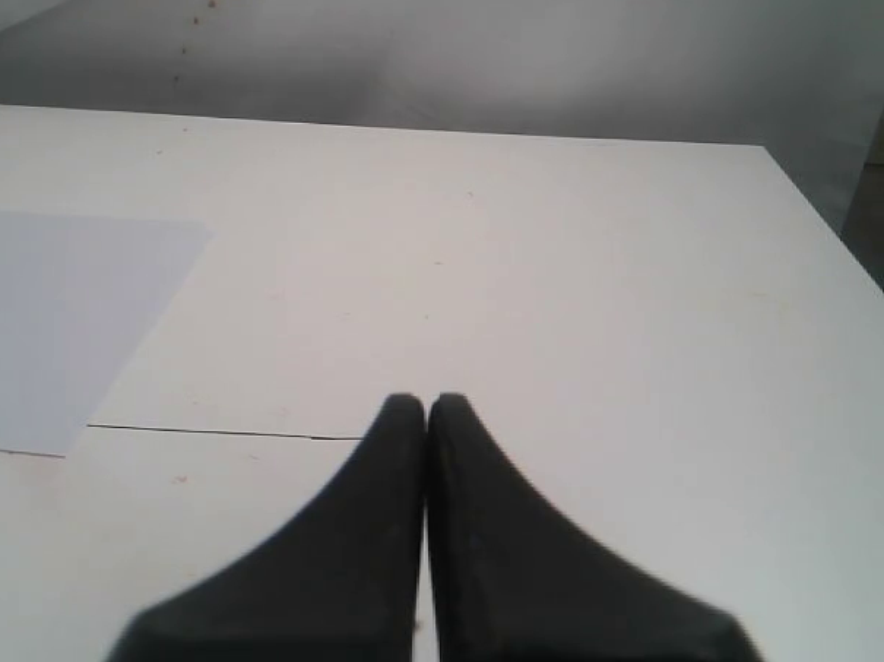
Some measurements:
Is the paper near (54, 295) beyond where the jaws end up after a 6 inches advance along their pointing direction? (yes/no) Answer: Yes
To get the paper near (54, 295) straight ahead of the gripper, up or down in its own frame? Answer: down
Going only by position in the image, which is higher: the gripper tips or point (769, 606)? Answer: The gripper tips
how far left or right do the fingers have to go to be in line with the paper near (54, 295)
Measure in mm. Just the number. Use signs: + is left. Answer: 215
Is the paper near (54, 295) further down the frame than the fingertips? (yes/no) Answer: No
